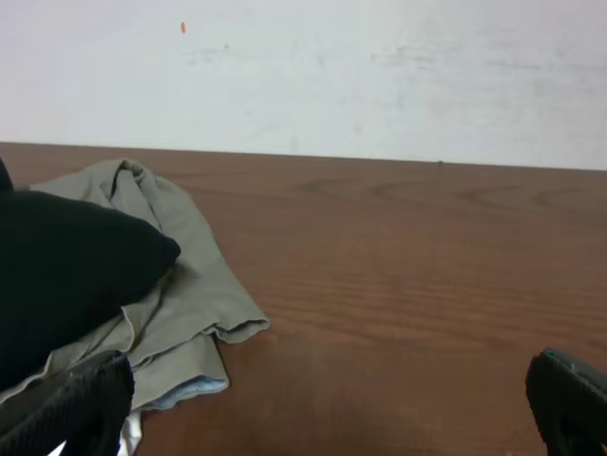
Measured against the claw, the black fabric located at <34, 260> lies left.
Along where the gripper points, the separation between its tips and the black fabric located at <34, 260> is one hundred thirty-four millimetres.
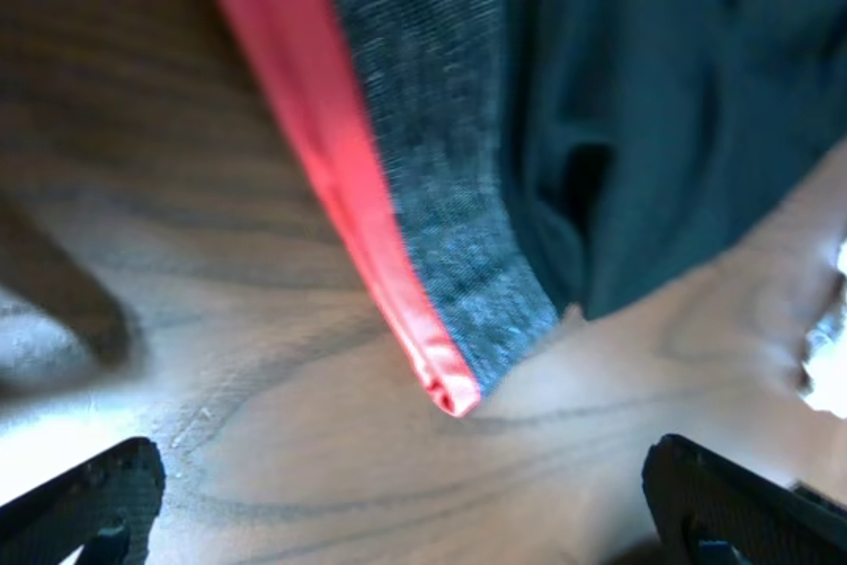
Measured against the claw, the black fabric located at <686, 99> lies right.
Along where the gripper points, the separation between its tips and the black fabric located at <686, 99> is one hundred ten millimetres.
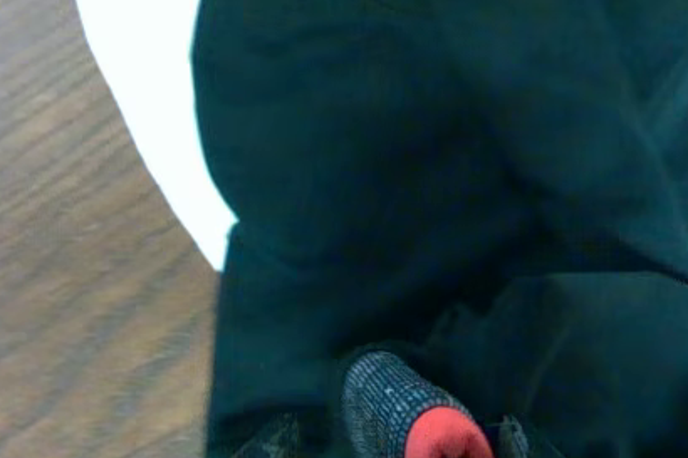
Measured against the claw, the black fabric located at <462, 133> lies right.
Along where the gripper points, the separation between its tips and the black fabric located at <462, 133> is ninety-two millimetres.
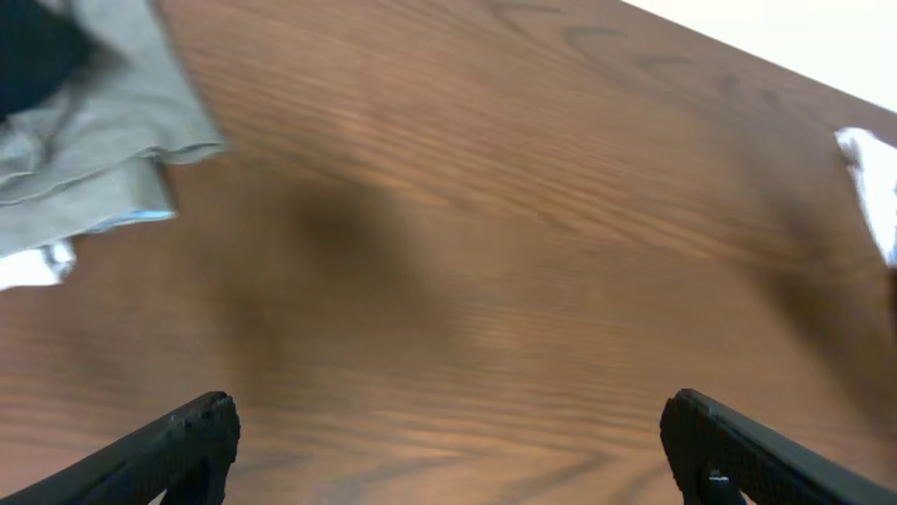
Measured against the claw, the black fabric located at <45, 46> lies left.
Along where the gripper points, the separation between its tips and the black fabric located at <45, 46> is one hundred seventy-three millimetres.
